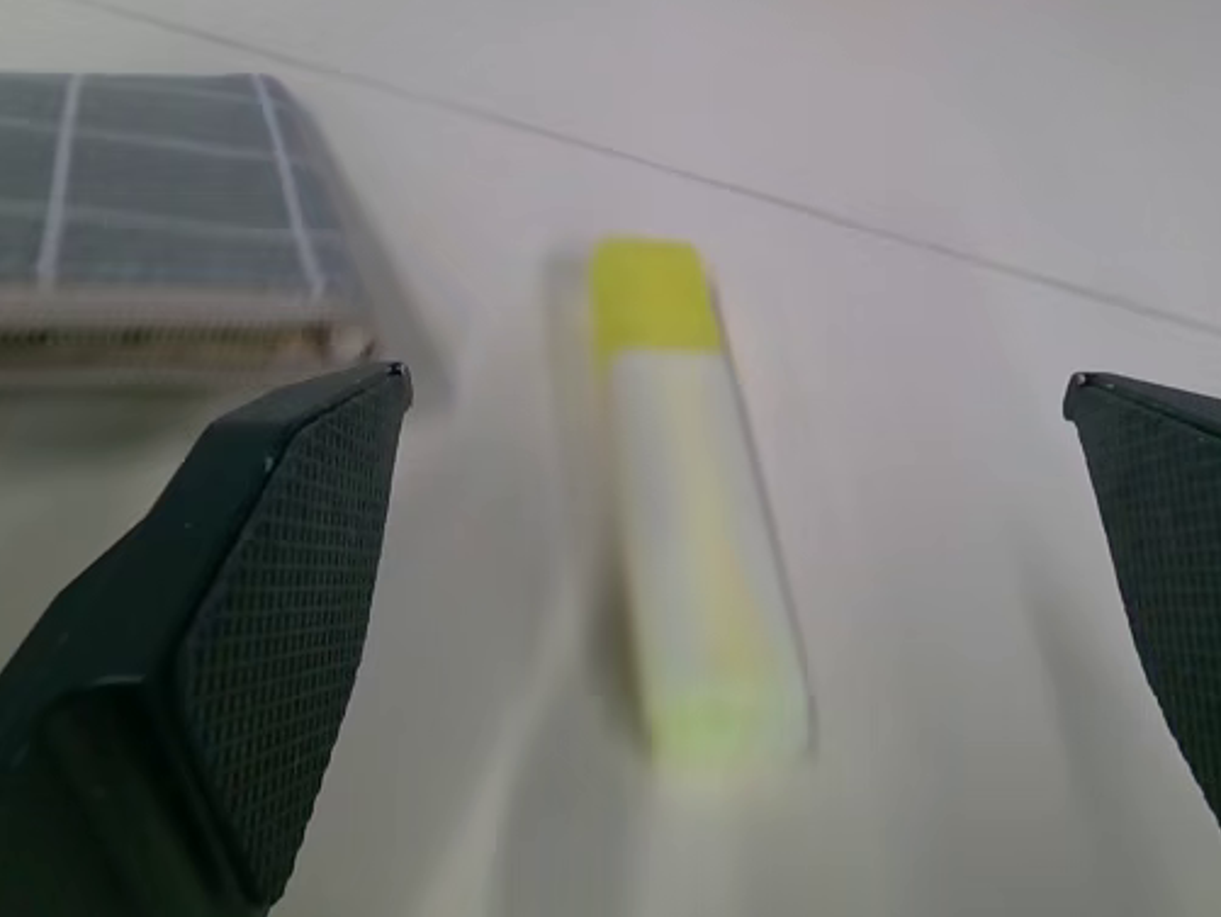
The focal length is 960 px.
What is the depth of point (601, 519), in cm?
17.7
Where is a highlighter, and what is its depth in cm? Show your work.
Position in the image: (689, 492)
Opposite edges: (611, 516), (762, 495)
Span in the image = √((762 - 611)² + (516 - 495)²) = 152 px
Actual span ≈ 2.9 cm
Depth = focal length · actual span / span in the image = 960 · 2.9 / 152 = 18.3 cm
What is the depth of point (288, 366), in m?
0.177
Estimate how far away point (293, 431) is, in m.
0.074
